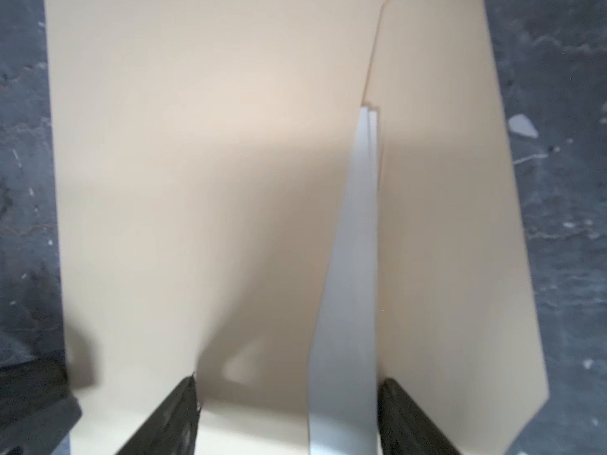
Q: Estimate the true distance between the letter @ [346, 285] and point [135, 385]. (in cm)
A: Just about 8.6 centimetres.
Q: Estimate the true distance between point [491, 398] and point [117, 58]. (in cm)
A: Just about 16.2 centimetres.
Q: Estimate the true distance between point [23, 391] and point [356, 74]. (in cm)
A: Just about 14.4 centimetres.
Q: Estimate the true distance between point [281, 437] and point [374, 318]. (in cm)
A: Just about 5.4 centimetres.
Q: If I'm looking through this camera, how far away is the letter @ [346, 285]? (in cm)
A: About 9.2 centimetres from the camera.
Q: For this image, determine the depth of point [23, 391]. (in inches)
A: Point [23, 391] sits about 3.4 inches away.
